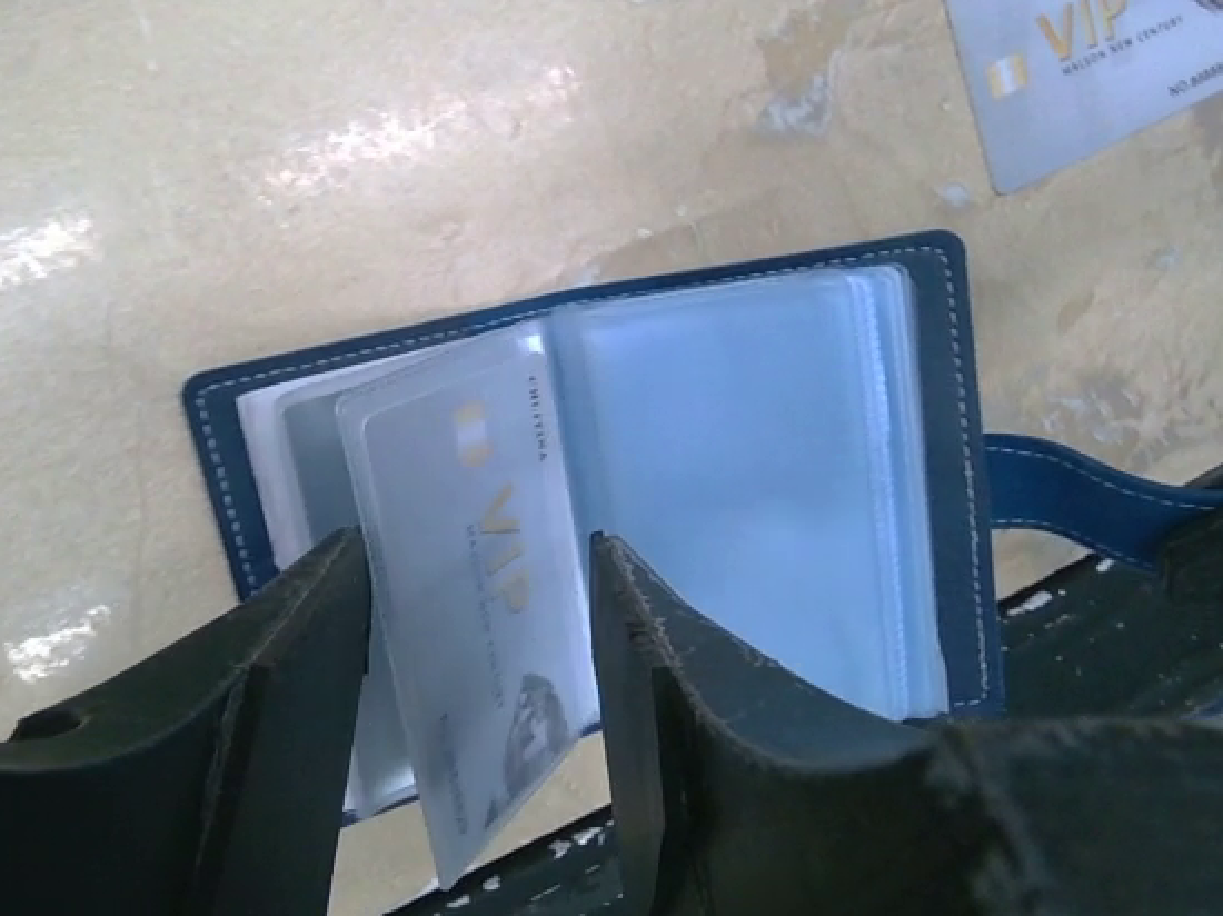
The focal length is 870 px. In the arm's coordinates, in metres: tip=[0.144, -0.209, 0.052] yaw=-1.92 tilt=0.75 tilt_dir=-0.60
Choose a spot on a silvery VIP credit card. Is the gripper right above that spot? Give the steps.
Silvery VIP credit card: pixel (1086, 27)
Where the gripper would land: (462, 528)
Error right in the picture: about 0.160 m
Error up in the picture: about 0.110 m
Picture right, in the arm's axes = (cos(yaw), sin(yaw)) = (cos(-1.92), sin(-1.92)) = (-0.342, -0.940)
Picture up, in the arm's axes = (-sin(yaw), cos(yaw)) = (0.940, -0.342)
Move = error right * picture right + error up * picture up = 0.160 * (-0.342, -0.940) + 0.110 * (0.940, -0.342) = (0.049, -0.188) m
Target = tip + move = (0.144, -0.209) + (0.049, -0.188) = (0.193, -0.397) m
Length of the move = sqrt(0.049^2 + (-0.188)^2) = 0.194 m
Lined up (within 0.02 m)? 0.194 >= 0.02, so no
